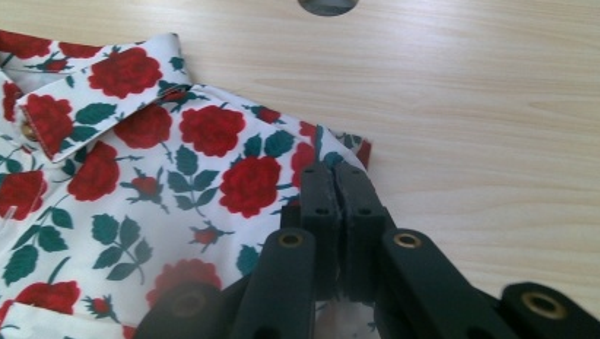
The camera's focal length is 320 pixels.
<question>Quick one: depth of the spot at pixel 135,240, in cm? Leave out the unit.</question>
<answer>17.4</answer>
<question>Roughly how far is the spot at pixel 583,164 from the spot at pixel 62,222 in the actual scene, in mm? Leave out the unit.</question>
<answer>298</answer>
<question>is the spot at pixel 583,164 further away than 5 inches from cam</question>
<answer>Yes</answer>
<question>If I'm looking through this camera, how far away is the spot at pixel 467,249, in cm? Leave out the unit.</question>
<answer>16.6</answer>
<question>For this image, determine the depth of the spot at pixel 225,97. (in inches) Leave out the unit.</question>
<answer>7.9</answer>
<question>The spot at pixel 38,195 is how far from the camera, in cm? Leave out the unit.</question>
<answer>18.2</answer>
